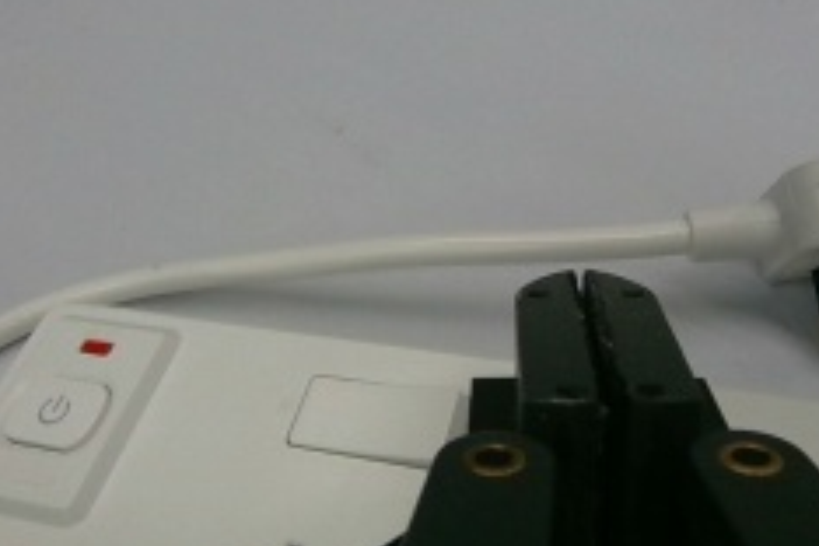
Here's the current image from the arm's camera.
Q: In the real world, how wide is the power button at pixel [57, 407], in inches? Digits only.
A: 0.5
Q: How far is the power button at pixel [57, 407] from me, looking through this camera, in inches? Digits only.
A: 5.3
